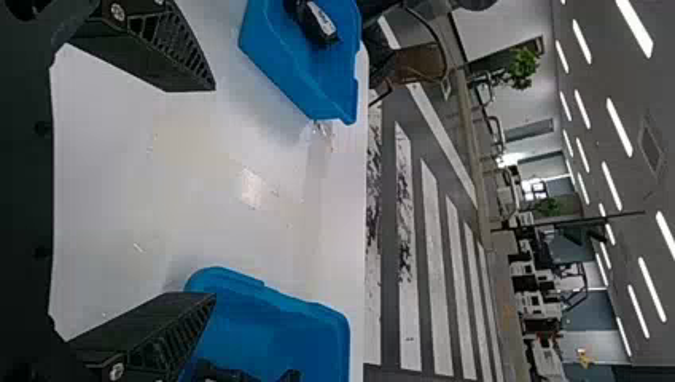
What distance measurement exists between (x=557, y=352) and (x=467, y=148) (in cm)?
532.3

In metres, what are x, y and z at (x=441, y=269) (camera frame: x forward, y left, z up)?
(3.803, -1.089, -0.886)

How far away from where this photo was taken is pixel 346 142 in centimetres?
72.0

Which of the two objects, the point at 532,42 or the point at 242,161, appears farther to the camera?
the point at 532,42

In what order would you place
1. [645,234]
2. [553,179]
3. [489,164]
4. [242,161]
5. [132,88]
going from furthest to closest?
[553,179] > [489,164] > [645,234] > [242,161] > [132,88]

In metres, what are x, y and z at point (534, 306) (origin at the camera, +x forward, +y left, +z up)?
(8.318, -4.634, -2.839)

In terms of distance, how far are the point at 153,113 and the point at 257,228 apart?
0.591 feet

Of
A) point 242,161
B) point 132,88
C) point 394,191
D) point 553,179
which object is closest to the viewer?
point 132,88

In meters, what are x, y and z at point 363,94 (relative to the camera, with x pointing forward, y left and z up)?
(0.868, -0.052, 0.238)

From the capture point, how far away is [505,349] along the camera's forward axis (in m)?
6.12

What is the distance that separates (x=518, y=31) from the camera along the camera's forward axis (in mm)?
8131

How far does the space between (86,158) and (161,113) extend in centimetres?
9.3

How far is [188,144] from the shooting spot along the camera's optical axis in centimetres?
38.6

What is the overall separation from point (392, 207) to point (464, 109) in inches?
230.98

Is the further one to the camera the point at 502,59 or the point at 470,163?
the point at 502,59

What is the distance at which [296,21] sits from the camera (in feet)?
2.14

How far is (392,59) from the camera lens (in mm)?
1970

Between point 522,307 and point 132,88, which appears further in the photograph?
point 522,307

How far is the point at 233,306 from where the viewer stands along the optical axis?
342mm

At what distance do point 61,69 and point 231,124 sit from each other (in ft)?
0.61

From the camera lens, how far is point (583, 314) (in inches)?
423.02

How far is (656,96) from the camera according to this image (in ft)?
14.84

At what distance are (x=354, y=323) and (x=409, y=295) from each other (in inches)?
94.69
